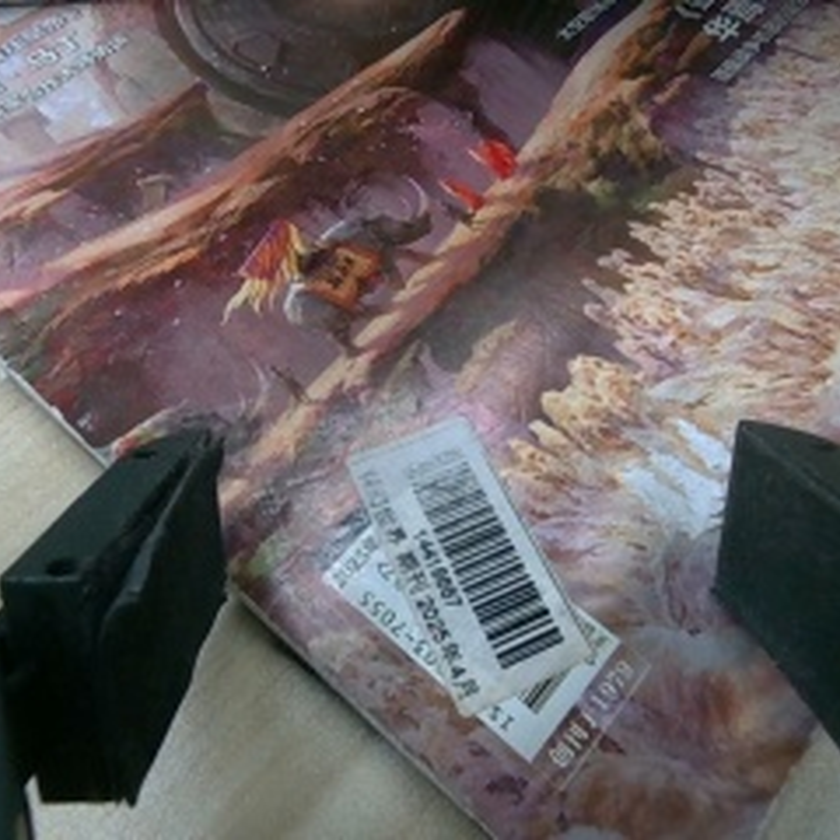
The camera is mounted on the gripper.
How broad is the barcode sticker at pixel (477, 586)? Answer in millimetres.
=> 18 mm
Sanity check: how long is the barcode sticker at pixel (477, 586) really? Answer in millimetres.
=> 38 mm
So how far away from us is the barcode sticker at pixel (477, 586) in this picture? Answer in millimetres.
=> 102 mm
